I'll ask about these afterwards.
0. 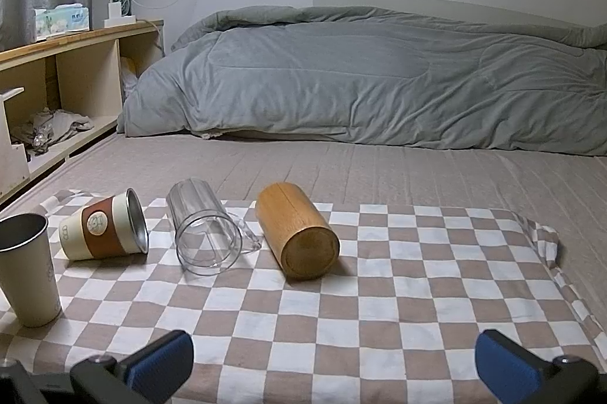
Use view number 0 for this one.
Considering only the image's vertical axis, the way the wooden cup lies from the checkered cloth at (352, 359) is up.
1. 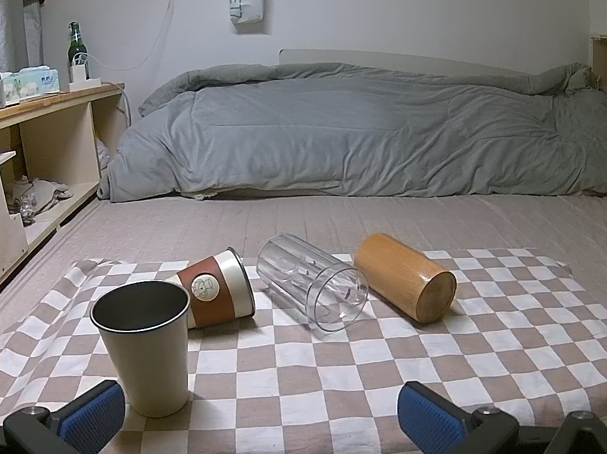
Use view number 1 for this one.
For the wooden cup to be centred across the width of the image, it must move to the left.
